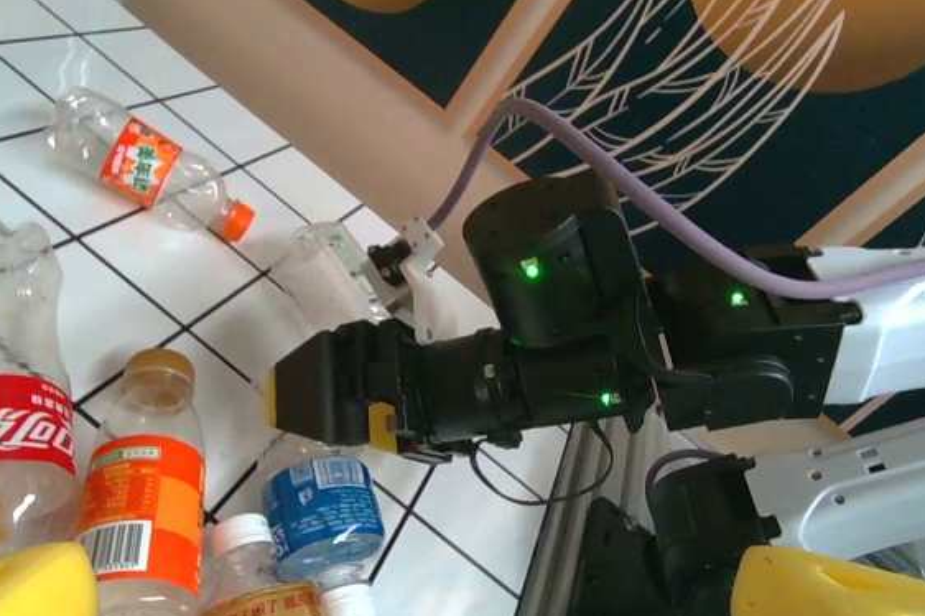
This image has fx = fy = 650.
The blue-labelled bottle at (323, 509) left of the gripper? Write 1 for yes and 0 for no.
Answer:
1
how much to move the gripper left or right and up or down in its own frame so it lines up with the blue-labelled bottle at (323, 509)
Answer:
left 46 mm, down 164 mm
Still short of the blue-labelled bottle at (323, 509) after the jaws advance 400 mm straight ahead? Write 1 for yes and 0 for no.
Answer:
0
